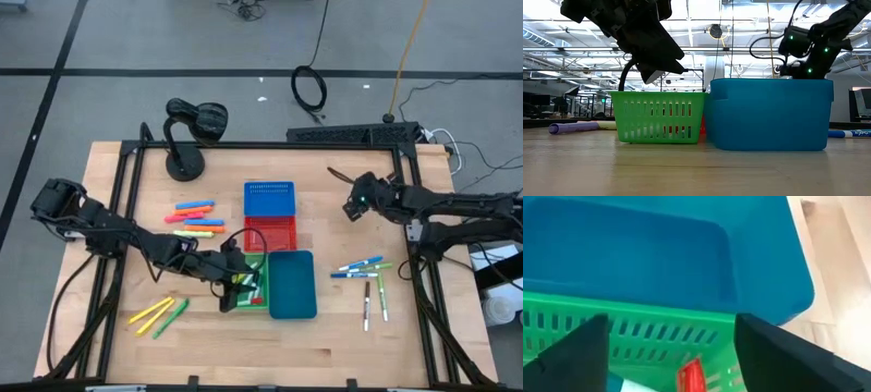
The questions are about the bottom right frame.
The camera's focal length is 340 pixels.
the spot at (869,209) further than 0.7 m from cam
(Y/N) N
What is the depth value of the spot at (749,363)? 10.0 cm
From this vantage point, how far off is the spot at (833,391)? 6.7 cm
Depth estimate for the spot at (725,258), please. 27.6 cm
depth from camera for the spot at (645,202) 26.5 cm
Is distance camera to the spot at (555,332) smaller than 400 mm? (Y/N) Y
